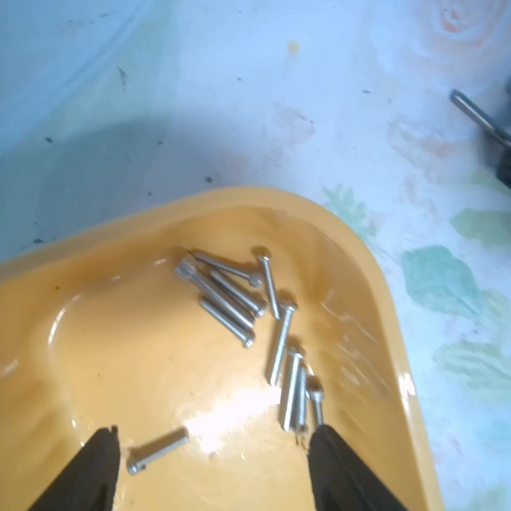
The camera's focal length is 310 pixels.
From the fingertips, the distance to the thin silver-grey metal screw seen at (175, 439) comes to 0.084 metres.
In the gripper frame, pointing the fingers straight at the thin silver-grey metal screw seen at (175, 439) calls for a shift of 0.020 metres left and 0.069 metres down.
